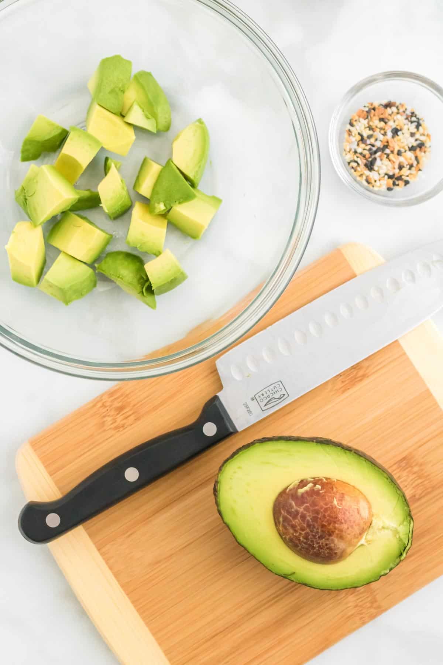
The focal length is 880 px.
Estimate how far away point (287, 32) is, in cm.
50.1
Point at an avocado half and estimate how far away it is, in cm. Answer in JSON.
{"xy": [311, 462], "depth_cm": 42.5}
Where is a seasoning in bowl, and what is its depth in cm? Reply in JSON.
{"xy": [386, 145], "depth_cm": 50.5}
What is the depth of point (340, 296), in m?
0.467
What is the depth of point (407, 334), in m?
0.476
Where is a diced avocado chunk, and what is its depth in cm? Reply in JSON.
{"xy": [192, 151], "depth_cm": 46.2}
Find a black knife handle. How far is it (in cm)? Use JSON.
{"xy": [124, 476], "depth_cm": 45.9}
